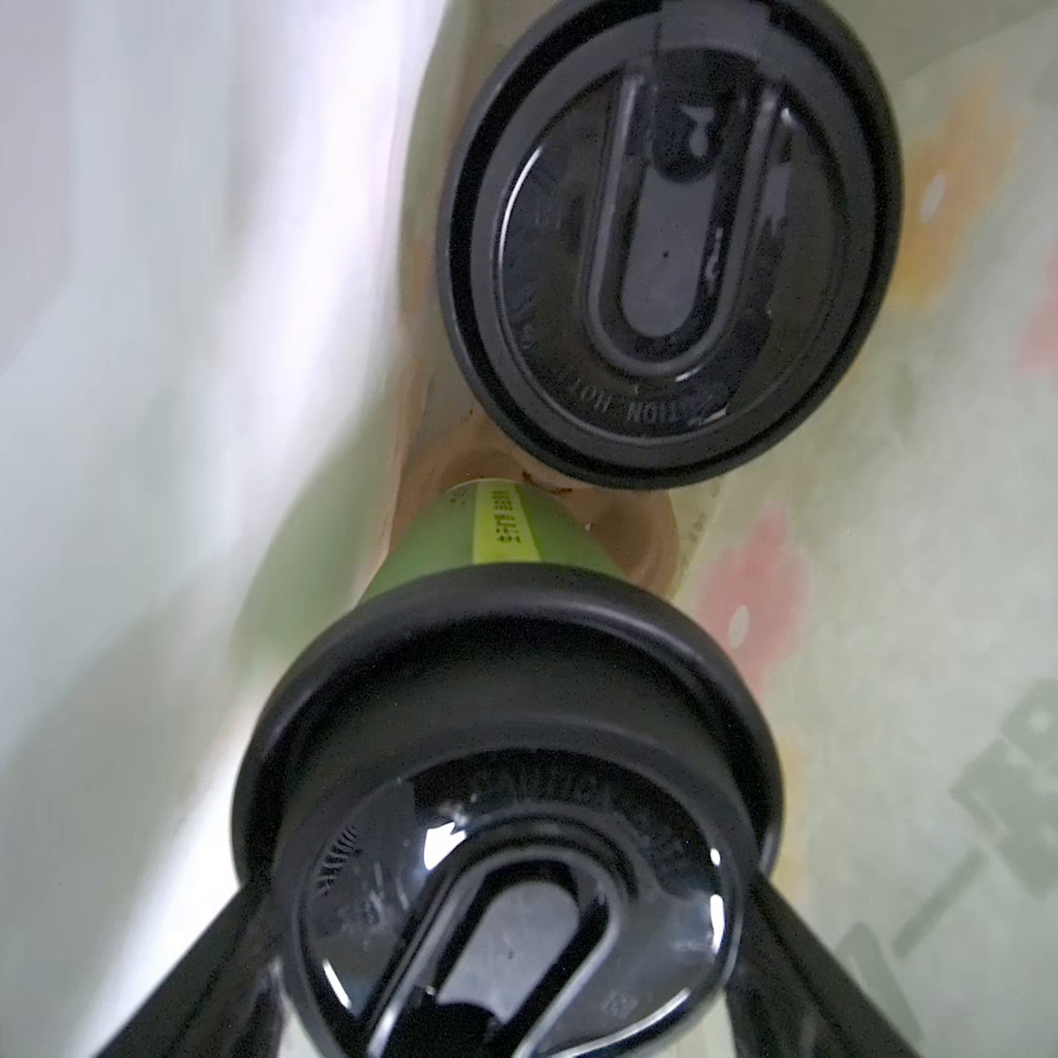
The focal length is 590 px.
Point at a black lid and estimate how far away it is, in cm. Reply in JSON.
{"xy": [506, 799], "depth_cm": 7.7}
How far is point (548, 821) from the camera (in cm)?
7.8
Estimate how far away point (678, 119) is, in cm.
8.6
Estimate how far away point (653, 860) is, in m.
0.08
